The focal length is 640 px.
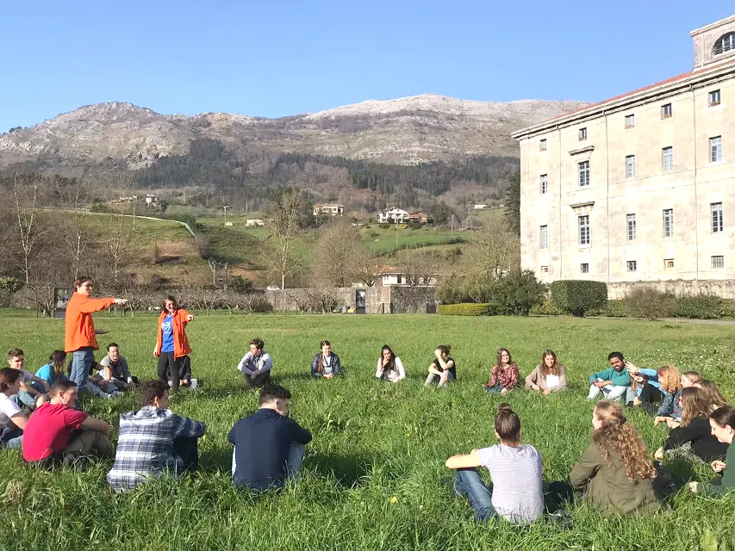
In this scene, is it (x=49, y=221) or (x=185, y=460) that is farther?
(x=49, y=221)

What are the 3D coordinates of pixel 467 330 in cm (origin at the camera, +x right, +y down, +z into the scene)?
(496, 272, 3191)

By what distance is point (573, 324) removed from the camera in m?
36.3

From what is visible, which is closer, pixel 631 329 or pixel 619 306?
pixel 631 329

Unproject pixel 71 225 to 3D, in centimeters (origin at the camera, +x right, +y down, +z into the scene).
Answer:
(-3312, -565, 7139)

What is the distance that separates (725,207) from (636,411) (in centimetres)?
4598

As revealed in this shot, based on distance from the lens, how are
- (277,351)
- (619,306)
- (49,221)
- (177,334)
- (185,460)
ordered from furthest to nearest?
(49,221), (619,306), (277,351), (177,334), (185,460)

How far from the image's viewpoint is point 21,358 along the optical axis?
1117 centimetres

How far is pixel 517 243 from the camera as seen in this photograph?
71.0m

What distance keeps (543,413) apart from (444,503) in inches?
186

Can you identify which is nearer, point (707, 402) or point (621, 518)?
point (621, 518)

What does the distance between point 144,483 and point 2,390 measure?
3.34 m

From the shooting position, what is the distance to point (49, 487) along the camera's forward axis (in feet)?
19.0

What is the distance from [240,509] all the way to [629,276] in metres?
55.8

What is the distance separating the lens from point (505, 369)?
13.3m

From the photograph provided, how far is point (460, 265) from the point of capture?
7496cm

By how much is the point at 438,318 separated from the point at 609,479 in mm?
40352

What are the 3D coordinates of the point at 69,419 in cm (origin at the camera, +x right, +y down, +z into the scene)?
(-319, 154, 682)

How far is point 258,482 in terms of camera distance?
607 centimetres

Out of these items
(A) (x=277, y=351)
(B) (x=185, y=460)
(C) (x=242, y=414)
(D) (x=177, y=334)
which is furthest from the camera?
(A) (x=277, y=351)

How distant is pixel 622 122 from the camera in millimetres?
56574

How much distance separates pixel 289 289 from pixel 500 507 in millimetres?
62257

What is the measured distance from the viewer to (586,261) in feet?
195
